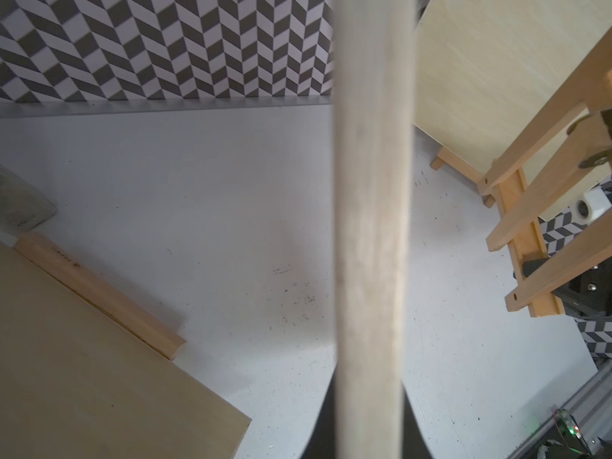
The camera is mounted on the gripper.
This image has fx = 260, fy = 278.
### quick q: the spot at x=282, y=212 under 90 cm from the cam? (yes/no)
Yes

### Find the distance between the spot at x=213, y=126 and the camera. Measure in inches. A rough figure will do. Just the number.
20

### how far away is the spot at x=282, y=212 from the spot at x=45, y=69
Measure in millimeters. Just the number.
359

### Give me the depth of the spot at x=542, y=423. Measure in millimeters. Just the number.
407

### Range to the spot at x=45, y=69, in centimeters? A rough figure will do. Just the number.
41

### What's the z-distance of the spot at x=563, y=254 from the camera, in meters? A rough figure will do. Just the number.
0.18

